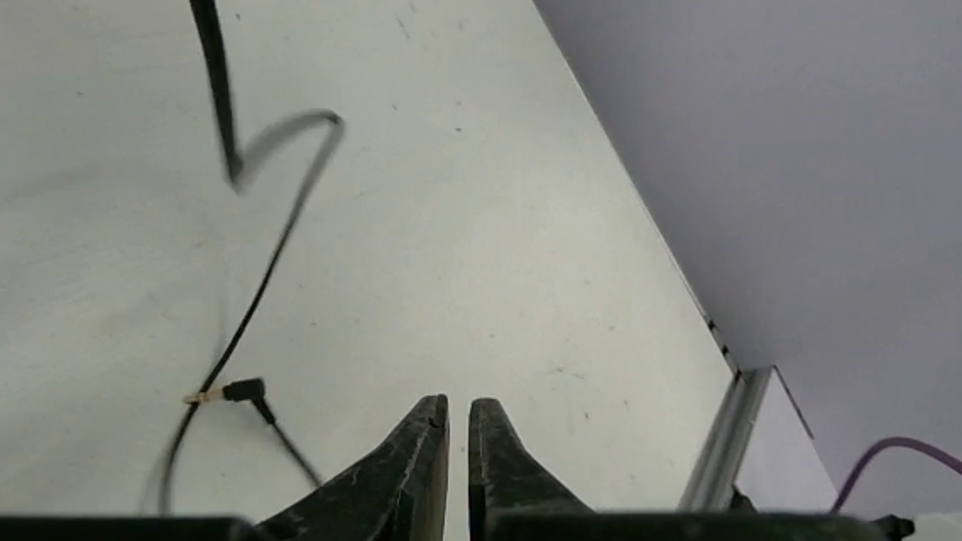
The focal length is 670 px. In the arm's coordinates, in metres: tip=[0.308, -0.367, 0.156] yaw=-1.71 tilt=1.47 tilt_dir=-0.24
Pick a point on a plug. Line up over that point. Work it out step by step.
Plug: pixel (234, 386)
Spot straight below the gripper: (192, 523)
Error right in the image ≈ 0.001 m
Error up in the image ≈ 0.052 m
Image right, in the arm's axes = (cos(yaw), sin(yaw)) = (cos(-1.71), sin(-1.71)) = (-0.139, -0.990)
Image up, in the arm's axes = (-sin(yaw), cos(yaw)) = (0.990, -0.139)
Move = error right · image right + error up · image up = 0.001 · (-0.139, -0.990) + 0.052 · (0.990, -0.139) = (0.051, -0.008) m
New position = tip + move = (0.308, -0.367) + (0.051, -0.008) = (0.359, -0.375) m
Length of the move = √(0.051² + (-0.008)²) = 0.052 m
Lined up before the move (within 0.02 m)? 0.052 ≥ 0.02, so no
